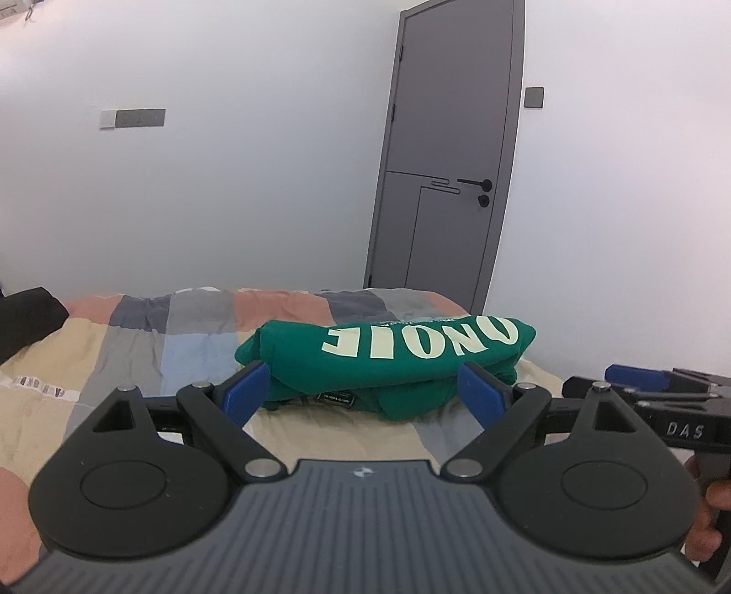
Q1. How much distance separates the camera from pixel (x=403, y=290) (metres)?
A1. around 1.027 m

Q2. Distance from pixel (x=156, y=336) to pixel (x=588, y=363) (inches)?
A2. around 50.2 in

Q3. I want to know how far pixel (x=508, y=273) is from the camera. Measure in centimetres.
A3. around 128.8 cm

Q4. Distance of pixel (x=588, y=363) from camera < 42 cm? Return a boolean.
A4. false

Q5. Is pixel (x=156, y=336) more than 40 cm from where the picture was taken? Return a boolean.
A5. true

